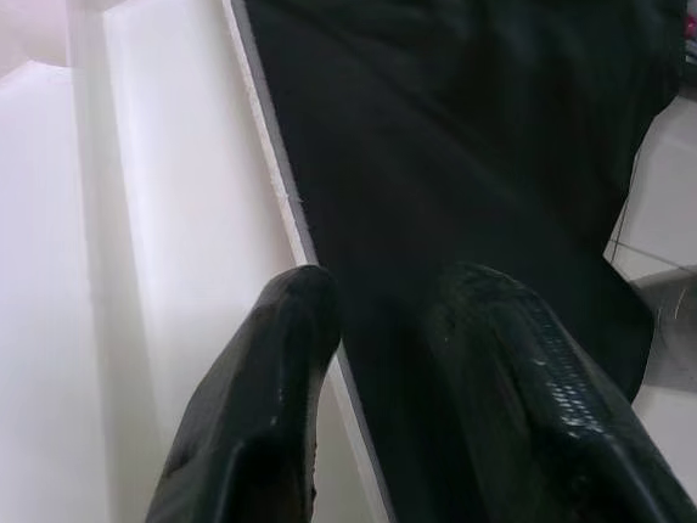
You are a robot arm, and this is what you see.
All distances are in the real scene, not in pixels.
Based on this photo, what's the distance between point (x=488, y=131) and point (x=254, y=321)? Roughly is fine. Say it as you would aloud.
sixteen centimetres

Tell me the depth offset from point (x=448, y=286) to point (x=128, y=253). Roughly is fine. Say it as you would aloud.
six centimetres

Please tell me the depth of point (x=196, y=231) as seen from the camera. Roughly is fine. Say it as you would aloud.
fifteen centimetres

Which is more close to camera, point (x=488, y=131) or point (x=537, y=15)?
point (x=488, y=131)

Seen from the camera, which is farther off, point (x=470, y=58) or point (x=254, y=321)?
point (x=470, y=58)

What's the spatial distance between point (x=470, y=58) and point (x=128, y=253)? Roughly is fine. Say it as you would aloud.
eighteen centimetres

